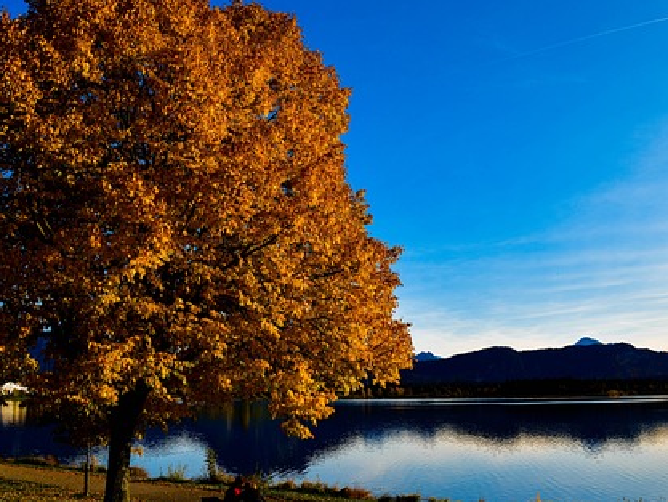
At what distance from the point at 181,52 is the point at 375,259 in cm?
762

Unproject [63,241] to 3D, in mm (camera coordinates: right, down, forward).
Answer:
(-6282, -221, 14269)

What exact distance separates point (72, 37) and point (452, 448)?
53046 millimetres

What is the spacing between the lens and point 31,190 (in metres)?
15.3

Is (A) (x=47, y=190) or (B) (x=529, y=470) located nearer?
(A) (x=47, y=190)

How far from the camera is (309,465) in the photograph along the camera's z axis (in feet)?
161

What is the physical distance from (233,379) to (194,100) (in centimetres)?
705

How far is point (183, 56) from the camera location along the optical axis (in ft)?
50.6

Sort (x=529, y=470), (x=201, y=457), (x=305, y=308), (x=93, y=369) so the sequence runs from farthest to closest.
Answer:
(x=201, y=457), (x=529, y=470), (x=305, y=308), (x=93, y=369)

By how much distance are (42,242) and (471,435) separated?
63.7 metres

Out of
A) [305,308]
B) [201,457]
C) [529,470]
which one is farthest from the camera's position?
[201,457]

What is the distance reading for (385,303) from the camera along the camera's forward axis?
18.6 meters

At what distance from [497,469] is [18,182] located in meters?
41.1

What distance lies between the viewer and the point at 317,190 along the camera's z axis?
52.4ft

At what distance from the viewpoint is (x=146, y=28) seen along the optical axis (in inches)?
625

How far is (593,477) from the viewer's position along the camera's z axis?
42572 millimetres

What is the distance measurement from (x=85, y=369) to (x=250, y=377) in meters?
4.26

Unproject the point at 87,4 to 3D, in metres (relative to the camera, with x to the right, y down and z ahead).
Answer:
(-6.27, -6.24, 15.87)

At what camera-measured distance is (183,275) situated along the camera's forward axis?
16600 mm

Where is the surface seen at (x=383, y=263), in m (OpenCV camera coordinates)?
(1.50, 0.41, 19.47)

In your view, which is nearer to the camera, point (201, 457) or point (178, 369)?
point (178, 369)

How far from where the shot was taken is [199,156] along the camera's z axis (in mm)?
15183

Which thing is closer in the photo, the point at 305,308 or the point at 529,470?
the point at 305,308
